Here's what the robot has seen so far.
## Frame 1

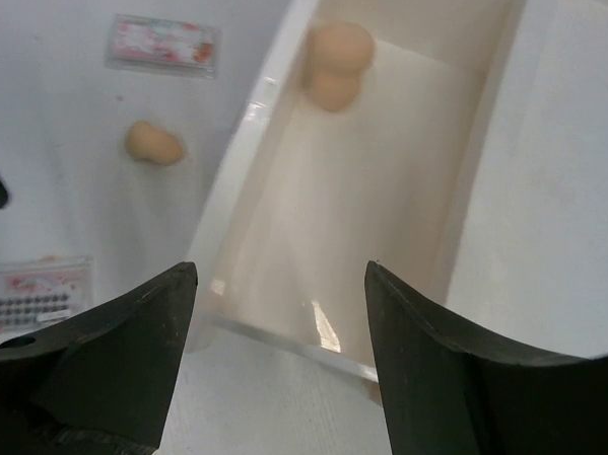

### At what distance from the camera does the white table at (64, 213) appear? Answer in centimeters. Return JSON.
{"result_cm": 39.9}

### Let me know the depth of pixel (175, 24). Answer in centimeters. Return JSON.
{"result_cm": 46.6}

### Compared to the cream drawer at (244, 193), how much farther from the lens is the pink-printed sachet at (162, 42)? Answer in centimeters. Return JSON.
{"result_cm": 25.9}

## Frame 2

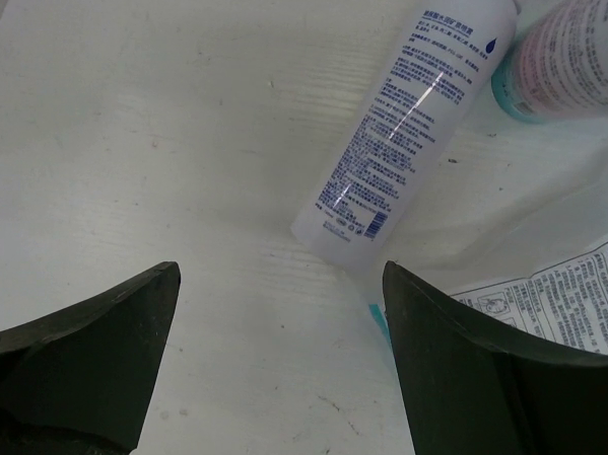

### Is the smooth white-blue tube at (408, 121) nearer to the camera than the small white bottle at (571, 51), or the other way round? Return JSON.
{"result": "small white bottle"}

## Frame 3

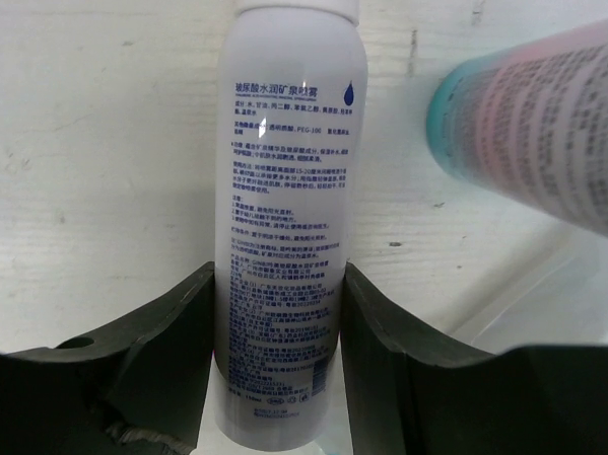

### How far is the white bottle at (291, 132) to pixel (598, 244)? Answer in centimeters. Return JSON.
{"result_cm": 12.3}

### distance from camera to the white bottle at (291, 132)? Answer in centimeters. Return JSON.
{"result_cm": 10.2}

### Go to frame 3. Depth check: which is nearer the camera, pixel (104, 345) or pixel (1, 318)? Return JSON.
{"result": "pixel (104, 345)"}

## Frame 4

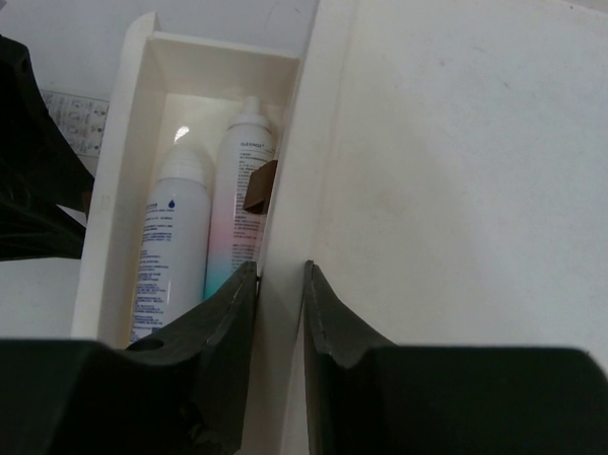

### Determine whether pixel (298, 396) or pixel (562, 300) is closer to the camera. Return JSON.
{"result": "pixel (298, 396)"}

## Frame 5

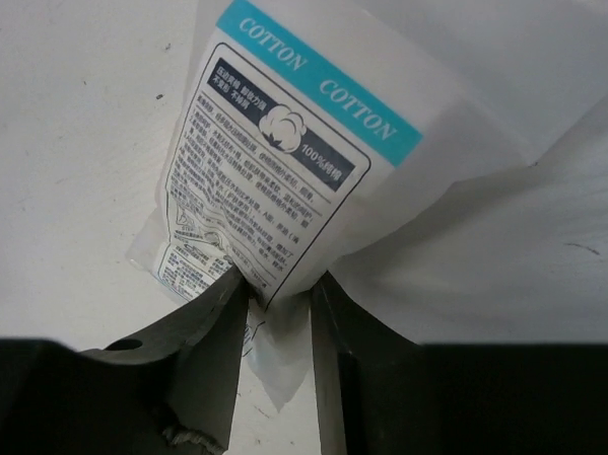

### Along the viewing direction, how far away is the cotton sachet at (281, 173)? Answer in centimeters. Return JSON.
{"result_cm": 11.0}

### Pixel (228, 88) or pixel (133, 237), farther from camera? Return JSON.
{"result": "pixel (133, 237)"}

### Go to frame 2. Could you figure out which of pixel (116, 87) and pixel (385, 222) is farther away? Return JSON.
{"result": "pixel (116, 87)"}

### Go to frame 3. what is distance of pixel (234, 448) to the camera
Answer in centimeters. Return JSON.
{"result_cm": 17.8}

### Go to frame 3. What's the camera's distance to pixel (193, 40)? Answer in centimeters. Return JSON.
{"result_cm": 13.2}

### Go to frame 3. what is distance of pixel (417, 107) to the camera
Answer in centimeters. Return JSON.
{"result_cm": 14.1}

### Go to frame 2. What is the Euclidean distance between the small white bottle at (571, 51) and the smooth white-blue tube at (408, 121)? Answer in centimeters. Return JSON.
{"result_cm": 5.9}

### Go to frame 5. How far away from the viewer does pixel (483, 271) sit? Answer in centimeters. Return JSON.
{"result_cm": 13.5}

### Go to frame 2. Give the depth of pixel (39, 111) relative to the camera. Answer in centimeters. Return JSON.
{"result_cm": 23.8}

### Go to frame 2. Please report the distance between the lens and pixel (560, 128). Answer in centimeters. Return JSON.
{"result_cm": 19.1}

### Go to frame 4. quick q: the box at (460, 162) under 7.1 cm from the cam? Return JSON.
{"result": false}

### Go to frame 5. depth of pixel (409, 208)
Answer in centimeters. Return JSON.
{"result_cm": 12.0}

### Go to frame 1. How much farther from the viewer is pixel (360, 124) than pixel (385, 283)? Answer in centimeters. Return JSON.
{"result_cm": 16.1}

